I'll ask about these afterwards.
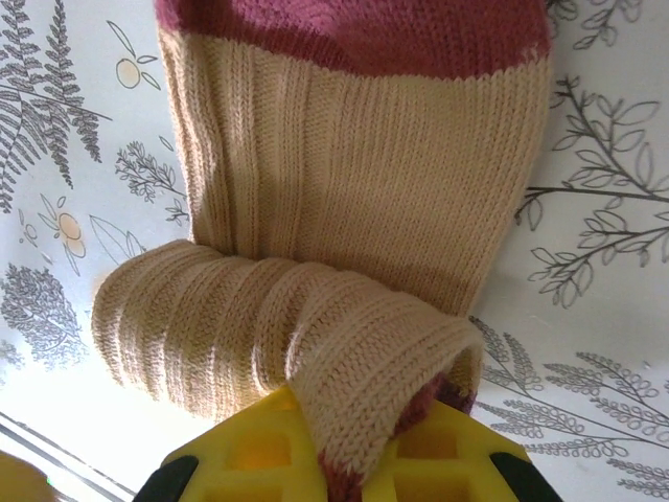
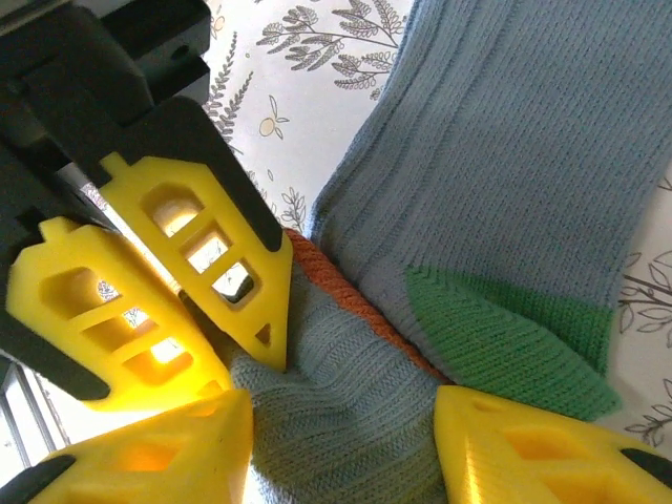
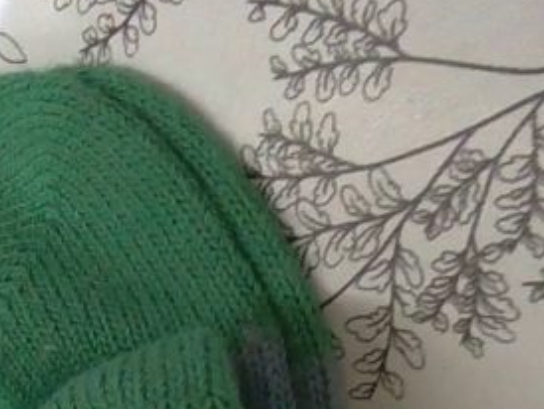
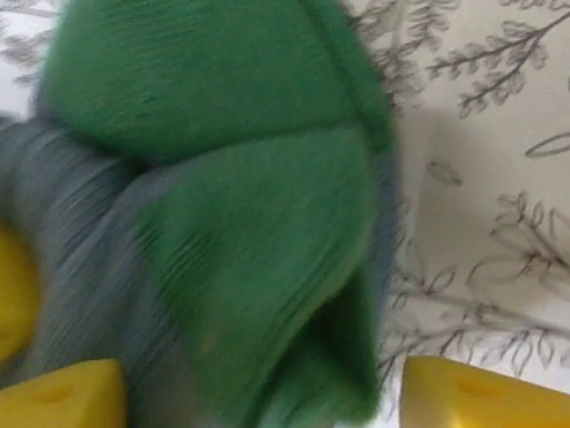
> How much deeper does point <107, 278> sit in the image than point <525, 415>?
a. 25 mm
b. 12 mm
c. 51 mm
a. 25 mm
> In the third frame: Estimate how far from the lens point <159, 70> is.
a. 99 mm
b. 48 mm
a. 99 mm
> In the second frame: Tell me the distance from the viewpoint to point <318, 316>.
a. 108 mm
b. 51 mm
a. 108 mm
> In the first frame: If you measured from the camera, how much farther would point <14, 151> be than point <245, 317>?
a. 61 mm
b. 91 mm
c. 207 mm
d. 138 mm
a. 61 mm
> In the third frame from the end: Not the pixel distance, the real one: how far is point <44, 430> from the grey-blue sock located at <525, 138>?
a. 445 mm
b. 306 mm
b. 306 mm
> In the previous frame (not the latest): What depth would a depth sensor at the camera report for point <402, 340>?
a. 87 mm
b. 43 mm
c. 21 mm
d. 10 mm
a. 87 mm
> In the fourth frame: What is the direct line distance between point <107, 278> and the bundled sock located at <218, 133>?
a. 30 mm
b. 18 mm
a. 30 mm
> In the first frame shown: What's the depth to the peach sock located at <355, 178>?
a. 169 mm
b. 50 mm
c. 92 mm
c. 92 mm
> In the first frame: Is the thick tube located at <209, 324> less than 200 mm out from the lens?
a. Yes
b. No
a. Yes
